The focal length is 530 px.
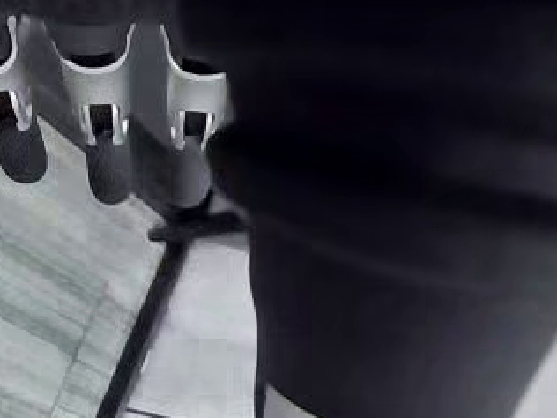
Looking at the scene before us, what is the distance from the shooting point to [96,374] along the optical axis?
0.692 meters

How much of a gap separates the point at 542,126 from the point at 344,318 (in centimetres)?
2.9

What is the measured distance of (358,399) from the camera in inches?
2.80

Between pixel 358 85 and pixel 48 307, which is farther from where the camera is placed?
pixel 48 307

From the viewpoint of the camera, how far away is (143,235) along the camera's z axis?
79.0 centimetres

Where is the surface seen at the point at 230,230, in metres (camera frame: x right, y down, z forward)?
(-0.074, 0.032, 0.795)

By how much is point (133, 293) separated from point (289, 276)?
73.4 centimetres

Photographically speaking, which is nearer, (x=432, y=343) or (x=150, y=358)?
(x=432, y=343)

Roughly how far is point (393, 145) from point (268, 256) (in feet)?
0.075

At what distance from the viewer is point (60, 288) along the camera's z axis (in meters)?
0.666

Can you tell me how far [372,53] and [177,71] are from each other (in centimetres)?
8.6

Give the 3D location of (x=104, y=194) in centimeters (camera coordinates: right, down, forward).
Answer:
(-6.5, -0.5, 19.3)

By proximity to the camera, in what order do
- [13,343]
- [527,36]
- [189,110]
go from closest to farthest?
[527,36]
[189,110]
[13,343]

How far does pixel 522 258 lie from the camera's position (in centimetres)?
6.1

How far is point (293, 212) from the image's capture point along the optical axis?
0.065 m

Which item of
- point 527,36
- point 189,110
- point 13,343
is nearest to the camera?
point 527,36

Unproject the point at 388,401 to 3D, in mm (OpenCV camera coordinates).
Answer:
(14, 25, 70)

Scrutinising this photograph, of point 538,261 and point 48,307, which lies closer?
point 538,261

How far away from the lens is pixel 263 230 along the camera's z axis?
7.1cm

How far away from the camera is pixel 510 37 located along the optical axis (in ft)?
0.174

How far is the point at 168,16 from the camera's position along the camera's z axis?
0.251ft

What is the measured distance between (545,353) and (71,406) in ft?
2.302
